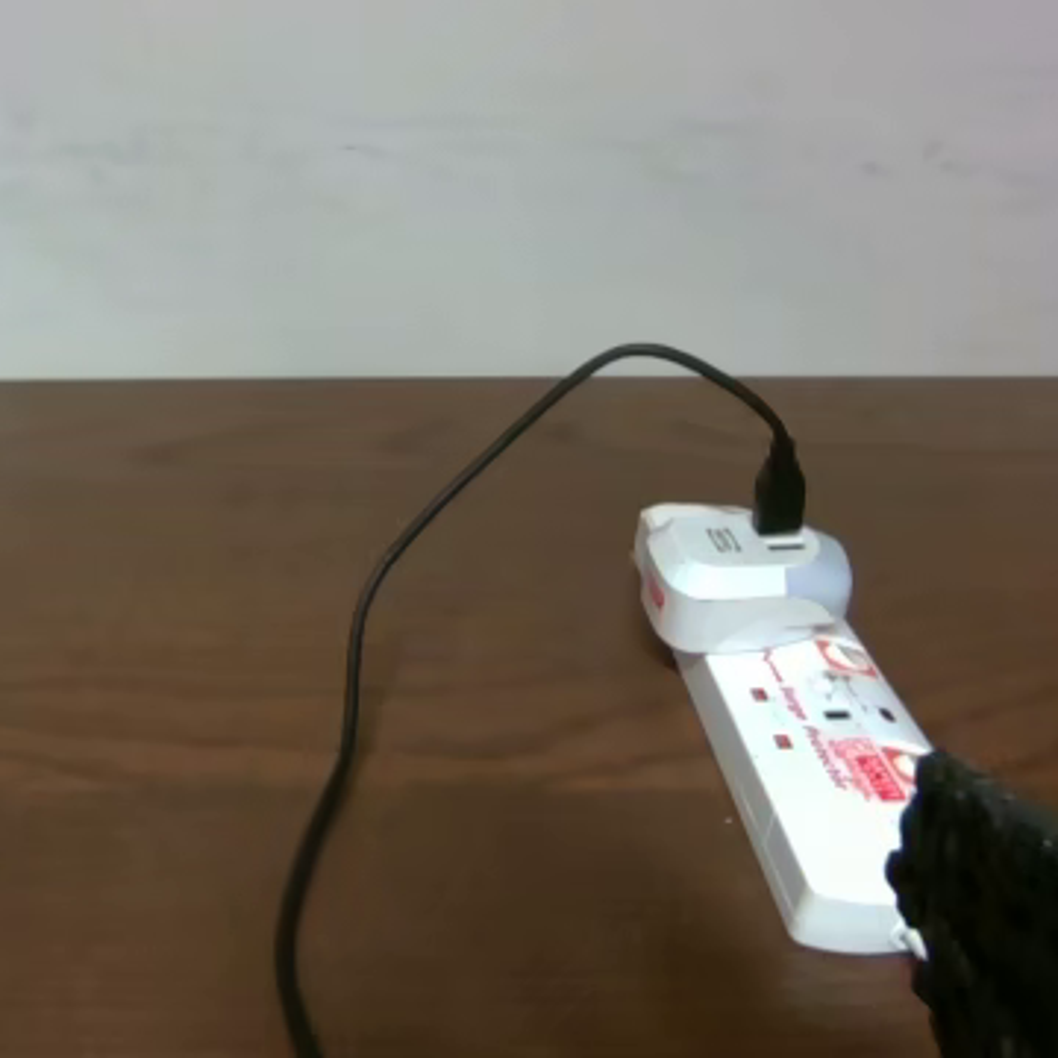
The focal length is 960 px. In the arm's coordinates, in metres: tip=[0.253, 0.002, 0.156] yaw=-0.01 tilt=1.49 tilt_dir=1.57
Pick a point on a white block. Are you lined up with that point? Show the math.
White block: at (733, 559)
Spot straight below the gripper: below the image
Gap right in the image ≈ 0.114 m
Gap up in the image ≈ 0.218 m
Image right, in the arm's axes = (cos(yaw), sin(yaw)) = (cos(-0.01), sin(-0.01)) = (1.000, -0.010)
Image up, in the arm's axes = (-sin(yaw), cos(yaw)) = (0.010, 1.000)
Move = gap right * image right + gap up * image up = 0.114 * (1.000, -0.010) + 0.218 * (0.010, 1.000) = (0.116, 0.217) m
Goal = tip + move = (0.253, 0.002) + (0.116, 0.217) = (0.369, 0.219) m
Length of the move = sqrt(0.116^2 + 0.217^2) = 0.246 m
Lined up (within 0.02 m)? 0.246 >= 0.02, so no
